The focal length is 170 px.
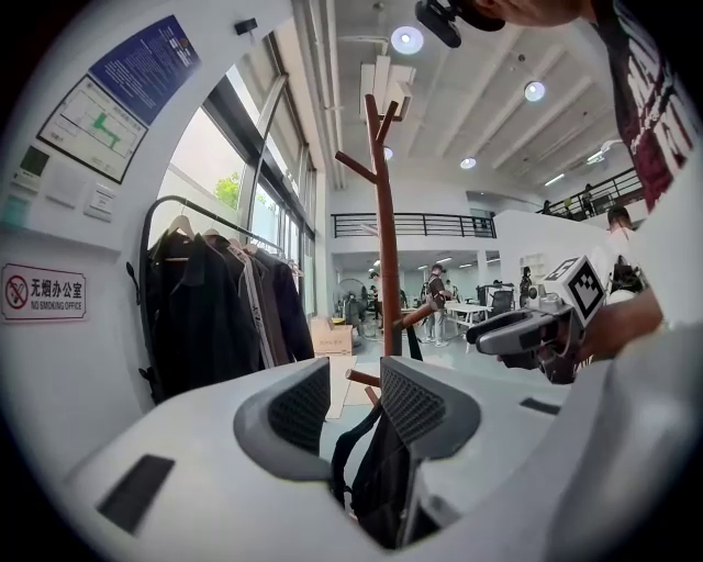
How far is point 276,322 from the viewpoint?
68.4 centimetres

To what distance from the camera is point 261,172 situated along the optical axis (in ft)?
4.841

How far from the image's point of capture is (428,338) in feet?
10.264

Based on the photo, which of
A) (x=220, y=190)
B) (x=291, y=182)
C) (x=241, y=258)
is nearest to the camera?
(x=241, y=258)

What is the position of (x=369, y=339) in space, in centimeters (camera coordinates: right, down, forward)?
(38.2, 141.4, 373.7)

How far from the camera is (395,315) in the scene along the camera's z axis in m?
0.274

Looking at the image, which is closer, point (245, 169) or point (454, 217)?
point (245, 169)

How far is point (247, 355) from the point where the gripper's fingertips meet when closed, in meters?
0.474

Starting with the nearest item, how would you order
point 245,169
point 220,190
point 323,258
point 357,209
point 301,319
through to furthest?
1. point 301,319
2. point 220,190
3. point 245,169
4. point 323,258
5. point 357,209

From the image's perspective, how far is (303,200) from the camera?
10.055ft

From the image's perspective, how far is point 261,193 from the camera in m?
1.583

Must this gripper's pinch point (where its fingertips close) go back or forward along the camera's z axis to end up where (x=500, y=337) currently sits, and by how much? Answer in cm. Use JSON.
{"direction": "forward", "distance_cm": 4.7}

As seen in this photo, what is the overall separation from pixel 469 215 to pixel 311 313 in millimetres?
6000

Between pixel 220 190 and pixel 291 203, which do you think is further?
pixel 291 203

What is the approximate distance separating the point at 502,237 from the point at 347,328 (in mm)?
5908

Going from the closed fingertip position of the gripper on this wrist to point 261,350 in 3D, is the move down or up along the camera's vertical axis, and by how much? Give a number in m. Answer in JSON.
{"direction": "down", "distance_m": 0.194}

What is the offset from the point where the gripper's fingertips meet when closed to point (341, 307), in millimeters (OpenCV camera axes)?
(-300, 629, 3812)

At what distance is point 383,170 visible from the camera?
295 millimetres

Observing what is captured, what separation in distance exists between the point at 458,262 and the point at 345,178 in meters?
4.959

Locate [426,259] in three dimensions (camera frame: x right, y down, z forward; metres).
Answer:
(2.541, -0.691, 5.443)

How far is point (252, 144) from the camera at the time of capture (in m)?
1.113

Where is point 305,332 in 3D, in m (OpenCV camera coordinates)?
(-0.255, 0.284, 0.853)

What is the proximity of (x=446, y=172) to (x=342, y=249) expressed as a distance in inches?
185.28

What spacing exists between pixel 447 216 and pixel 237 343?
6.153 m

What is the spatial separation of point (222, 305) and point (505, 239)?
6845mm

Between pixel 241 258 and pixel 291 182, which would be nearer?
pixel 241 258

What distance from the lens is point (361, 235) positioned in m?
4.939
